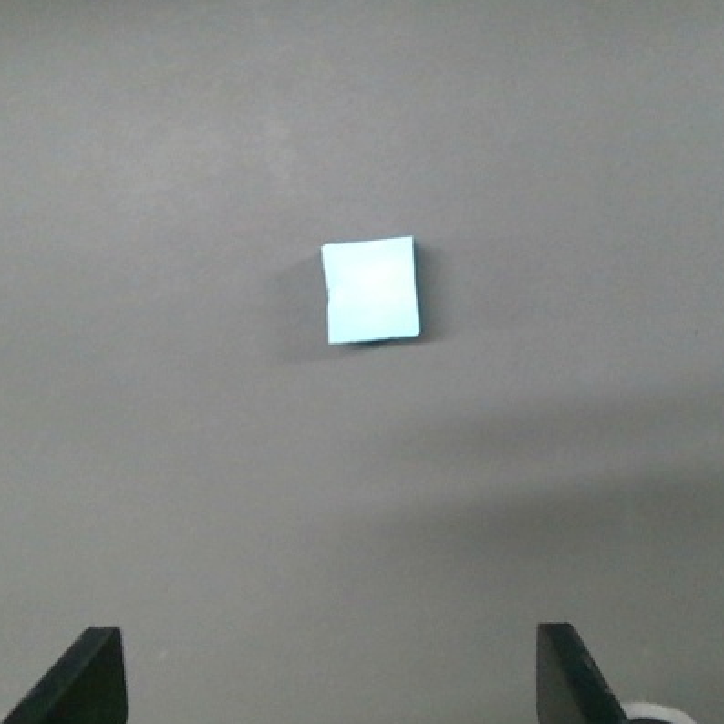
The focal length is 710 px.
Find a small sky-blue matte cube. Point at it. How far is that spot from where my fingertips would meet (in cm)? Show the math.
Where the fingertips would meet: at (333, 670), depth: about 16.4 cm
Small sky-blue matte cube: at (369, 276), depth: about 46.0 cm
Ahead = object depth - fingertip depth = 46.0 - 16.4 = 29.6 cm
Right of the fingertips: about 0.5 cm
Down from the fingertips: about -14.5 cm
Total distance = sqrt(ahead^2 + right^2 + down^2) = sqrt(29.6^2 + 0.5^2 + (-14.5)^2) = 33.0 cm
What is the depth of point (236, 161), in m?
0.49
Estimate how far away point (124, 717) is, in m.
0.15
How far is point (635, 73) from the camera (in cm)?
47.4
